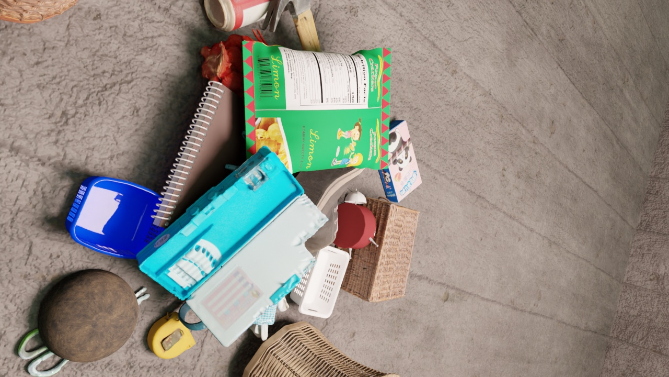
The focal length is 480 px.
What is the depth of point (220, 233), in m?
0.626
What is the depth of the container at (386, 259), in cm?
94.6
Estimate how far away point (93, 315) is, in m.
0.599
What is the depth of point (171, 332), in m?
0.710
